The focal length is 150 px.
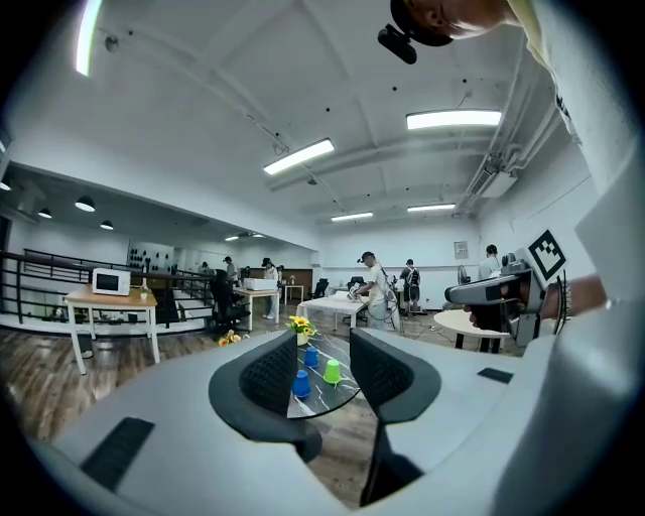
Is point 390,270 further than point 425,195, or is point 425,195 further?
point 390,270

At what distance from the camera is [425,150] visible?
233.8 cm

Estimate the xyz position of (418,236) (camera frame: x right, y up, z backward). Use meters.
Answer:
(3.321, 0.670, -4.741)

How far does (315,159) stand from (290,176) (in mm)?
866

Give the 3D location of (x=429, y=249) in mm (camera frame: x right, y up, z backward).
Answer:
(3623, 211, -4535)

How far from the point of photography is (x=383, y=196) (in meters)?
4.317

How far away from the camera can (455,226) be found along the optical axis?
4.224 meters

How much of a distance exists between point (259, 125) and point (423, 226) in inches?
212.82

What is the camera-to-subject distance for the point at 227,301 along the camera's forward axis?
220.9 cm

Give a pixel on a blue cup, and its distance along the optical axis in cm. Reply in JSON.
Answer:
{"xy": [300, 385], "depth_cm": 47.2}

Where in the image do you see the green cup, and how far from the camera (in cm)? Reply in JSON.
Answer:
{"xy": [331, 372], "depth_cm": 56.4}

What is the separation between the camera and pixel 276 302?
3.487 metres

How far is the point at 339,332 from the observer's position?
3.142 m

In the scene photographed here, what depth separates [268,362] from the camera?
0.066 m

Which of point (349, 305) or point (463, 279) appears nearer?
point (349, 305)

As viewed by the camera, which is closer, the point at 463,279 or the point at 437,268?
the point at 463,279

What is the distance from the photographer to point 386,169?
10.601 feet

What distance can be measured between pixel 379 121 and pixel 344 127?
646 mm

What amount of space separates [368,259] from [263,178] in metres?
3.500
